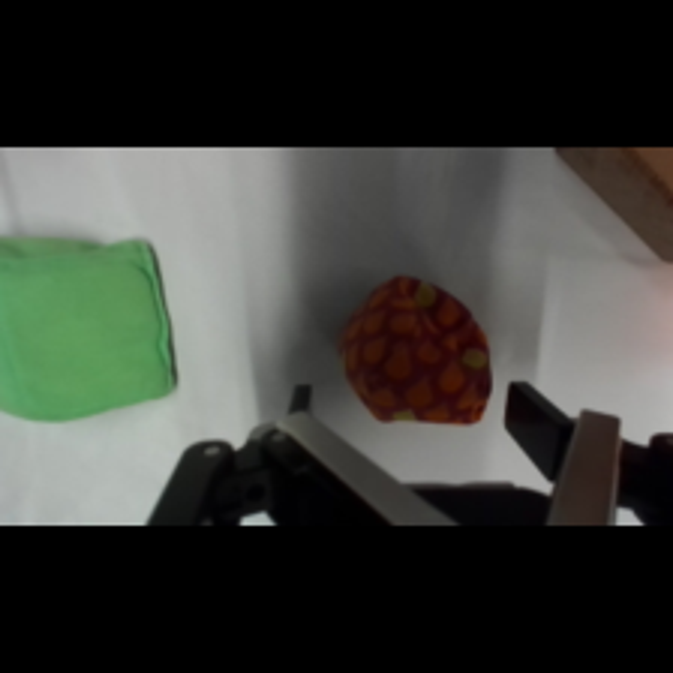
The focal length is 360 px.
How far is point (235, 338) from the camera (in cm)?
19.9
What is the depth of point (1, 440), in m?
0.216
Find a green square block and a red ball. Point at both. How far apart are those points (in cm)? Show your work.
Green square block: at (82, 328), depth: about 16.8 cm
Red ball: at (416, 350), depth: about 15.1 cm
Gap across the image: about 15.1 cm
Depth gap = 16.8 - 15.1 = 1.7 cm
Total distance = sqrt(gap across the image^2 + depth gap^2) = sqrt(15.1^2 + 1.7^2) = 15.2 cm
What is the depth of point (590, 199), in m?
0.181
